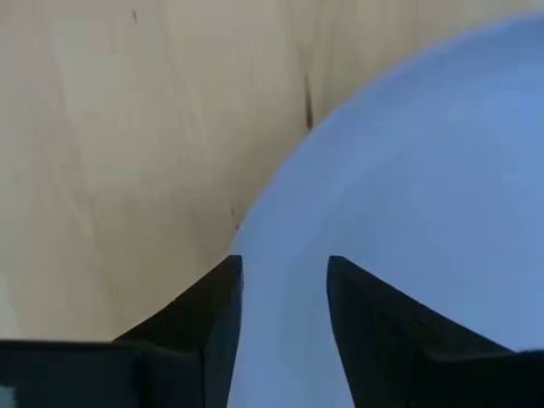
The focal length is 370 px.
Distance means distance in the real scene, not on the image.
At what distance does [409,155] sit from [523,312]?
3.37 inches

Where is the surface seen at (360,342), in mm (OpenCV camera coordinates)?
(19, 30, 80)

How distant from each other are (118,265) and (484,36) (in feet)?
0.553

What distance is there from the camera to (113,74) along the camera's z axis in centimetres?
14.8

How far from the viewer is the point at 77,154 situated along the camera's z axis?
0.151 metres

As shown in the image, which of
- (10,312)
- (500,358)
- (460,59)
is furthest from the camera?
(10,312)

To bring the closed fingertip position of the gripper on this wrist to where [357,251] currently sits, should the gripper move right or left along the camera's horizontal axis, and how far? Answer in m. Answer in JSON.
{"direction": "right", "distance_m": 0.031}

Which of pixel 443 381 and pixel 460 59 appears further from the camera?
pixel 460 59

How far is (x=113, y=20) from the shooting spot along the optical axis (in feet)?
0.478

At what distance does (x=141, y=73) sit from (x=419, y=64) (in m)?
0.108

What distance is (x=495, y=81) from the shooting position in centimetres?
14.2

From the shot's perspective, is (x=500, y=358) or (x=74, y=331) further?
(x=74, y=331)

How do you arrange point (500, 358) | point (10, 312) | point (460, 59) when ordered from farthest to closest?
point (10, 312), point (460, 59), point (500, 358)

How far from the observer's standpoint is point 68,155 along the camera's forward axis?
0.496ft

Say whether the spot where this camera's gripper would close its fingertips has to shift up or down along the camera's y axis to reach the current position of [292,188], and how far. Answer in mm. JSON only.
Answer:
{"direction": "up", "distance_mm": 26}

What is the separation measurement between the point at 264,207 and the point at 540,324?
0.426 feet

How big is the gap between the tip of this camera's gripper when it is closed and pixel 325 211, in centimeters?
4.4

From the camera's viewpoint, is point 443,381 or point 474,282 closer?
point 443,381

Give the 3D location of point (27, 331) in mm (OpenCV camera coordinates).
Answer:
(-112, 58, 159)

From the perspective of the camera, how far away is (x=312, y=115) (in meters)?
0.153

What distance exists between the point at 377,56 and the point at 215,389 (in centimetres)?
13.7

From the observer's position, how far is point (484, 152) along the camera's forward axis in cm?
14.9

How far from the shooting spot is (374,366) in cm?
7.4

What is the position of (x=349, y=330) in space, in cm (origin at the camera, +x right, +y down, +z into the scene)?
(1.8, 3.0, 8.7)

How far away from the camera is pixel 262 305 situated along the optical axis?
0.493ft

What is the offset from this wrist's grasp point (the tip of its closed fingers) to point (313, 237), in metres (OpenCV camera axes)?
(0.013, -0.007, 0.038)

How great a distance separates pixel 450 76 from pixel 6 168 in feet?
0.602
